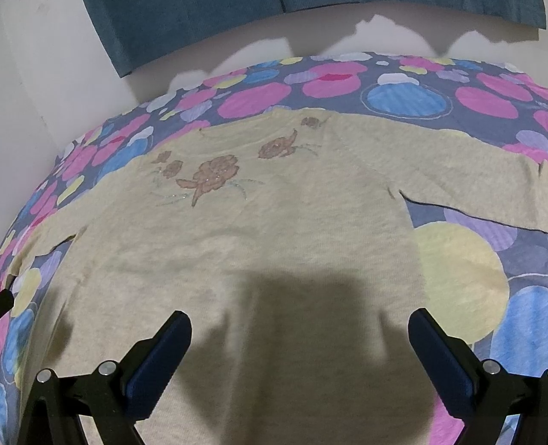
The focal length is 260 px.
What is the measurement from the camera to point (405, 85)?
400 millimetres

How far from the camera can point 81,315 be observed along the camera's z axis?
9.69 inches

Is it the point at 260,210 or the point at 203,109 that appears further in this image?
the point at 203,109

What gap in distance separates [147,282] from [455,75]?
0.67m

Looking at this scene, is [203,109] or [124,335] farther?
[203,109]

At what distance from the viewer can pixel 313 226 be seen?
0.24 meters

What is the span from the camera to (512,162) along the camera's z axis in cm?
22.0

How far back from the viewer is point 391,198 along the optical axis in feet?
0.77

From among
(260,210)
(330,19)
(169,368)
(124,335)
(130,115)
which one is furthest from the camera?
(130,115)

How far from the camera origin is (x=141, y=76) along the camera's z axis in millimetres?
708

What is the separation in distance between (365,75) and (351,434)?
1.870 feet

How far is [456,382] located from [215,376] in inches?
6.18

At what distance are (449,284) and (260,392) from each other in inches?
6.06

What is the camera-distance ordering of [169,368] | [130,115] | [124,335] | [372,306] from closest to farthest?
[169,368], [372,306], [124,335], [130,115]

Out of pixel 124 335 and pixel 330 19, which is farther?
pixel 330 19

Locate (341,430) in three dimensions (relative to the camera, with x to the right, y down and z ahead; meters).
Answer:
(0.036, 0.120, 0.116)

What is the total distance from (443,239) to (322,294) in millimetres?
111

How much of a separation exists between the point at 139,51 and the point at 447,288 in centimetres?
85.9

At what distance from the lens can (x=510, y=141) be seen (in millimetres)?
247

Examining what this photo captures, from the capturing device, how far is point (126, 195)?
0.40 metres

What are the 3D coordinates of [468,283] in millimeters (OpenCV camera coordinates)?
(141, 43, 154)

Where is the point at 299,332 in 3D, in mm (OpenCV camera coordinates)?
(17, 76, 172)

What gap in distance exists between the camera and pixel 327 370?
0.15 m
